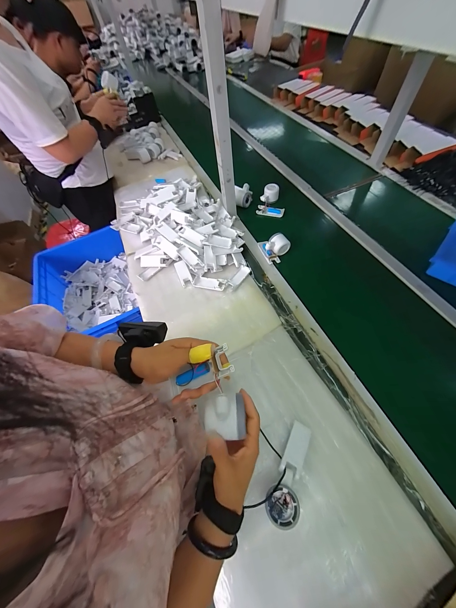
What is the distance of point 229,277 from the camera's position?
67.4 cm

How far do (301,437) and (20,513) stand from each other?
0.434 metres

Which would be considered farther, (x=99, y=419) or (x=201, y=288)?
(x=201, y=288)

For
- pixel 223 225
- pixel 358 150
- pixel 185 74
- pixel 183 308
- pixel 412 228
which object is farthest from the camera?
pixel 185 74

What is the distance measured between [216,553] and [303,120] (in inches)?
68.62

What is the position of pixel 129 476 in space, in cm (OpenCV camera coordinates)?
(-10.4, 18.1, 22.2)

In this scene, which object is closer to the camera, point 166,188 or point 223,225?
point 223,225

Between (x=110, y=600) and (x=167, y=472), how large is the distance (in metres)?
0.091

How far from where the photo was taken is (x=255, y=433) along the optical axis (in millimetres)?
304

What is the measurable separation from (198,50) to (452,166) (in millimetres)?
2056

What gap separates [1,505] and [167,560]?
152mm

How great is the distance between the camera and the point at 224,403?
10.44 inches

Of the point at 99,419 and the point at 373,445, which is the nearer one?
the point at 99,419

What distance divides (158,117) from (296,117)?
83.8cm

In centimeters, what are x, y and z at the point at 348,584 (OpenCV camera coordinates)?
(19.6, 45.6, 34.5)

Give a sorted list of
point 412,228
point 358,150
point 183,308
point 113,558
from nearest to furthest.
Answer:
point 113,558, point 183,308, point 412,228, point 358,150

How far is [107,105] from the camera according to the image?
0.788m

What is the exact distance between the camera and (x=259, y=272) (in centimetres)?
69.0

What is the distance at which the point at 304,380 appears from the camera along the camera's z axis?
51.1 centimetres

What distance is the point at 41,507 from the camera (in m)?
0.159

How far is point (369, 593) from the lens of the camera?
0.337 meters

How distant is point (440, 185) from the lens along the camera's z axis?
812mm

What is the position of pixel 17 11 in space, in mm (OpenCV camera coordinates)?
(-1114, -1549, 1122)
